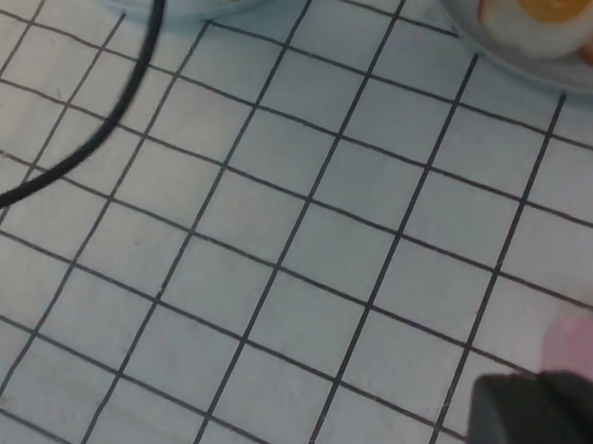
Q1. how far past the spot at x=348, y=404 is the spot at x=262, y=103, depth-wise
Tell me briefly.
A1. Estimated 0.064 metres.

Q2. depth of the spot at x=13, y=251
Tell me briefly.
A2. Somewhere near 0.418 metres.

Q3. What depth does the camera see the spot at x=39, y=26 at? Tell me briefly.
A3. Around 0.474 metres.

